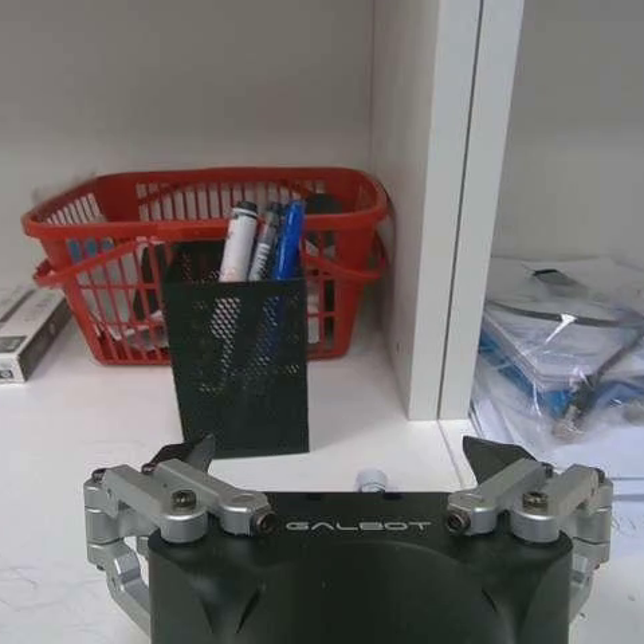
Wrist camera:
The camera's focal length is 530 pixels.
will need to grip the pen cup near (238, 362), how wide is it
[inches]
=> around 2.8 in
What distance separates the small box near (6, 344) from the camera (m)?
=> around 0.386 m
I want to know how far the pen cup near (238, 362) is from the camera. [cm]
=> around 27.8 cm
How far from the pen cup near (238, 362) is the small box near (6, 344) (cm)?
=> around 21.7 cm
